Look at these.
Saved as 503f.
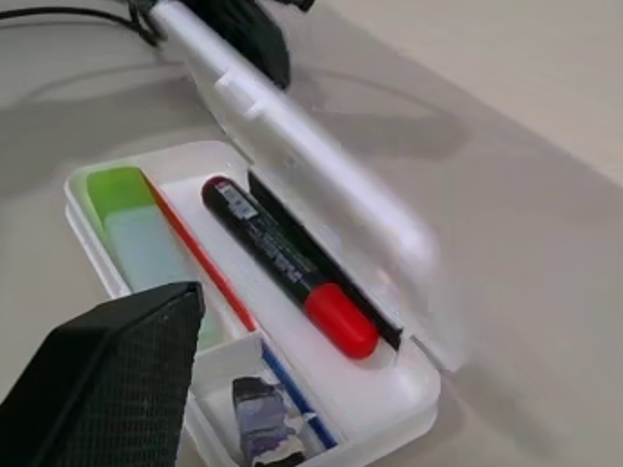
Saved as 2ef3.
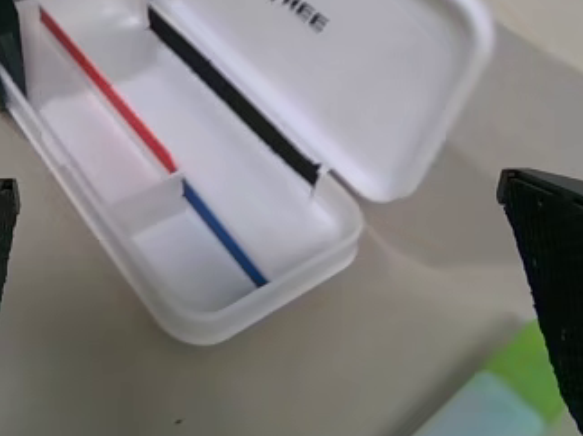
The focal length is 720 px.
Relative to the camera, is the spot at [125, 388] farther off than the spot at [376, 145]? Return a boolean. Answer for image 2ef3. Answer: false
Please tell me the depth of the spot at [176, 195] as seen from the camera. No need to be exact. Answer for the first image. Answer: 14in
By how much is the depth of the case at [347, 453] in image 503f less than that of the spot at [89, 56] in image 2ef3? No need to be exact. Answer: 4in
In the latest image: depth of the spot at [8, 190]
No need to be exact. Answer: 4in
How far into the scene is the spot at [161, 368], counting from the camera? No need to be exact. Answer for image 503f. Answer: 3in
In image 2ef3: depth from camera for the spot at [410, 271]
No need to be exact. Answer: 11in
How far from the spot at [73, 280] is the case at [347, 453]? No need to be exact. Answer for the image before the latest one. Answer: 6in
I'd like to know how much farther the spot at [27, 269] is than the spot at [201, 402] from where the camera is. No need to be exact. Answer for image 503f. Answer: 2in
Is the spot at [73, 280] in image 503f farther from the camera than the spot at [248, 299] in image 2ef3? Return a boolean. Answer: true
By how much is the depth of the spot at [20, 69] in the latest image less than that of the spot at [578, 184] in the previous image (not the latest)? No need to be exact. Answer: 4in
